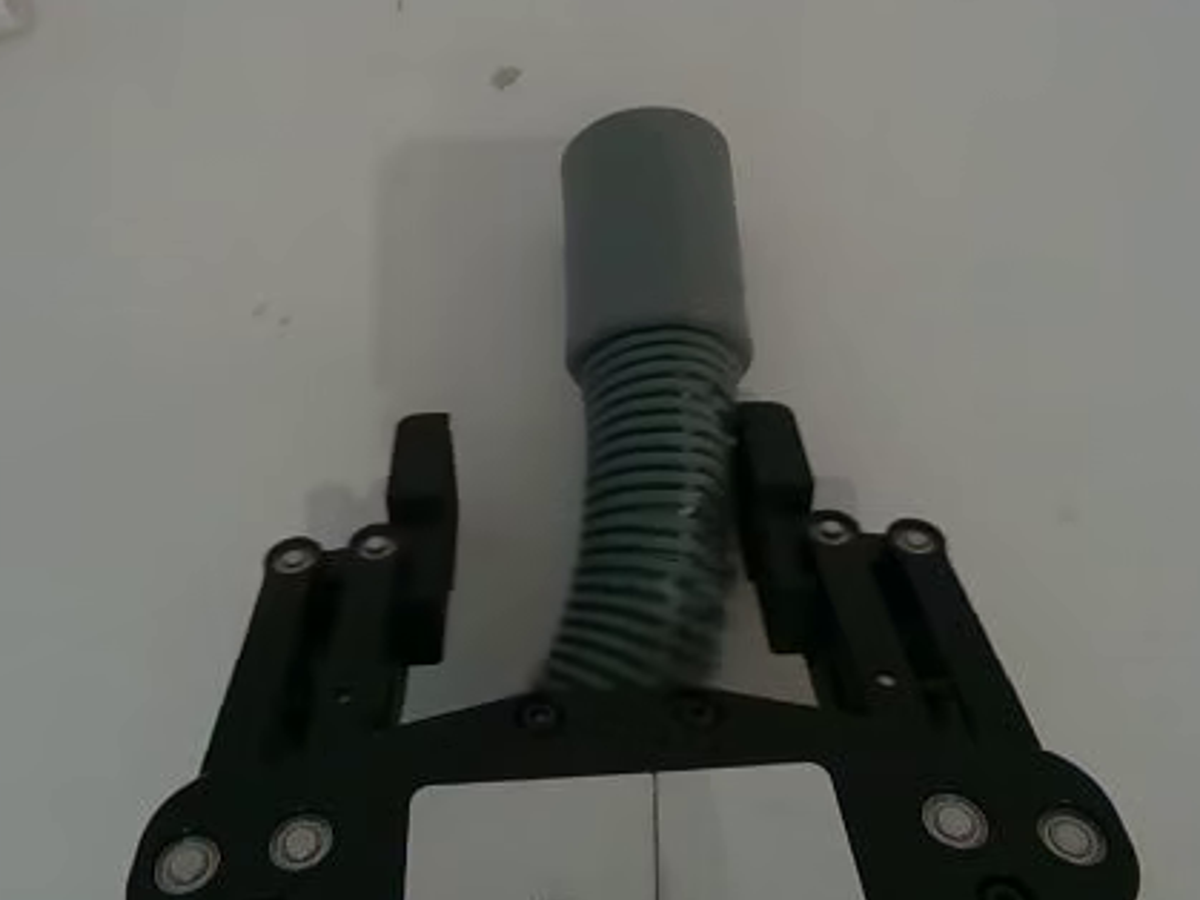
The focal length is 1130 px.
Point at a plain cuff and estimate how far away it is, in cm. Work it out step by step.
Pixel: (651, 239)
Edge pixels: (565, 242), (737, 236)
Size in the image = sqrt((737 - 565)^2 + (242 - 236)^2) = 172 px
Real size: about 2.7 cm
Distance from the camera = focal length * real size / size in the image = 1130 * 2.7 / 172 = 17.7 cm
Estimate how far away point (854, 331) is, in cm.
18.0
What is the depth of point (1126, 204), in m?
0.19
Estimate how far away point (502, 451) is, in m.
0.18
